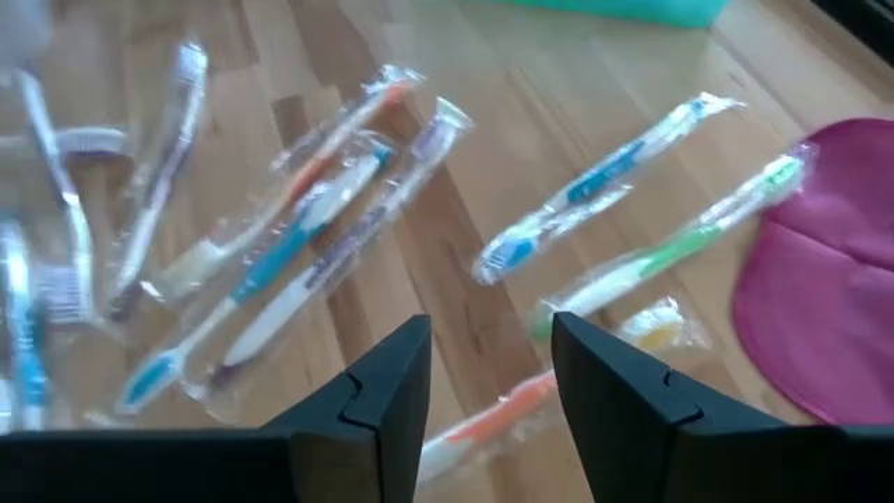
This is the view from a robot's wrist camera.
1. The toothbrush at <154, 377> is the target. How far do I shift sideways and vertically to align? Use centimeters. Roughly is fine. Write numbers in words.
Left: fifteen centimetres, then down: seven centimetres.
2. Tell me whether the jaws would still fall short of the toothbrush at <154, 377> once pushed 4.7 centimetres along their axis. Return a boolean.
True
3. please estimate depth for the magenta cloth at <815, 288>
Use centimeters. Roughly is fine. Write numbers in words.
Twenty-three centimetres.
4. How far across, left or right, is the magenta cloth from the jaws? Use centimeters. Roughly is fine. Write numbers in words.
Right: seventeen centimetres.
